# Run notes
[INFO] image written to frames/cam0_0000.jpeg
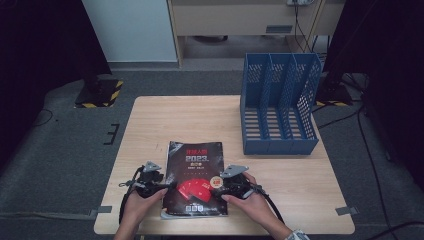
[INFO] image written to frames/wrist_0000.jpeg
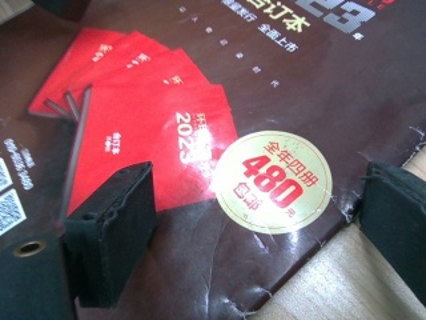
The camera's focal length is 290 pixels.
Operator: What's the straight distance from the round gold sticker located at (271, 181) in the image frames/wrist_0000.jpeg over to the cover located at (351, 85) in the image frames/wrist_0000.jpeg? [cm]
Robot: about 5.9 centimeters
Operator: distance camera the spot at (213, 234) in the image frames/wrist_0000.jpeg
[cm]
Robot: about 9.9 centimeters
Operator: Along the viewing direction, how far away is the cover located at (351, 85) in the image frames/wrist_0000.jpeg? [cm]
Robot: about 12.2 centimeters
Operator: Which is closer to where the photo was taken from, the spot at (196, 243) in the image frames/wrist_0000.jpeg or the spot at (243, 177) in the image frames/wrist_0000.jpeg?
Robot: the spot at (196, 243) in the image frames/wrist_0000.jpeg
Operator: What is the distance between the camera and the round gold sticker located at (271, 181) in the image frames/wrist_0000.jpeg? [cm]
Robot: about 10.6 centimeters
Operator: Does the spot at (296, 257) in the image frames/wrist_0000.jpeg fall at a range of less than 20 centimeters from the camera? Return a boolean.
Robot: true
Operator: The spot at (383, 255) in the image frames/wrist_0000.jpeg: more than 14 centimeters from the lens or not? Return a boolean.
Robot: false
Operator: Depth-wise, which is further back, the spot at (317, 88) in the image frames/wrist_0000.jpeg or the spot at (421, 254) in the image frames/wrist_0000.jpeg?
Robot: the spot at (317, 88) in the image frames/wrist_0000.jpeg
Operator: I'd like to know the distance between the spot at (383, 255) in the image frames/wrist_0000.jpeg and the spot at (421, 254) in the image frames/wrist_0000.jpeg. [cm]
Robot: about 1.5 centimeters
